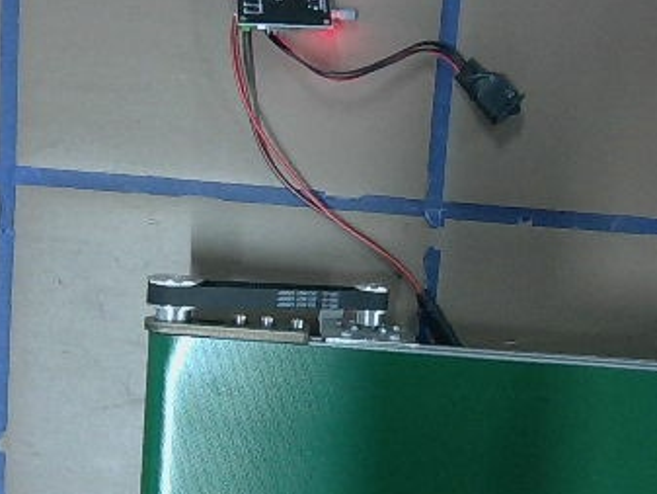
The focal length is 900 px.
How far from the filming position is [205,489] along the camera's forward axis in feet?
1.475

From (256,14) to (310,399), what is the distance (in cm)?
20.3

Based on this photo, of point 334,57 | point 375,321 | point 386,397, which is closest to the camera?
point 386,397

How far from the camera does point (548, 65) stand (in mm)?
508

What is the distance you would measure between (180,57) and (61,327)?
16.6 centimetres

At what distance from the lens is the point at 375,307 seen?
47.6 cm

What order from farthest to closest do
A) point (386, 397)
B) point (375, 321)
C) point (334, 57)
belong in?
point (334, 57), point (375, 321), point (386, 397)

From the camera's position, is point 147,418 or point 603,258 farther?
point 603,258

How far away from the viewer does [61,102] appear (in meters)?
0.510

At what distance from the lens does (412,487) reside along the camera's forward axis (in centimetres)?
45.0

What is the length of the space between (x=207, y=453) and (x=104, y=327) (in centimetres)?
11.4

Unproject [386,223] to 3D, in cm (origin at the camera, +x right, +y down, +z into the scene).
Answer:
(3.3, -1.3, 51.5)

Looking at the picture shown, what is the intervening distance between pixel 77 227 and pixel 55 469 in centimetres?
14.2

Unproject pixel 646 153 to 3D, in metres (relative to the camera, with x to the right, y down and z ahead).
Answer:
(0.181, -0.053, 0.512)

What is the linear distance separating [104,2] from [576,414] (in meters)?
0.333

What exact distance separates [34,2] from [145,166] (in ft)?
0.344

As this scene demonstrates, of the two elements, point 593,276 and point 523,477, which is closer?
point 523,477

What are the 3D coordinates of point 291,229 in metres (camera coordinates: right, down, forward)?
(-0.021, -0.010, 0.515)

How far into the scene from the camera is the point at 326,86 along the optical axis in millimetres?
508

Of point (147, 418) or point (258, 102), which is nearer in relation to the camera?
point (147, 418)

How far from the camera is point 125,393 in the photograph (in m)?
0.524

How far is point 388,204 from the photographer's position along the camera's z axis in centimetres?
51.4

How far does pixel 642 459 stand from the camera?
1.470 ft
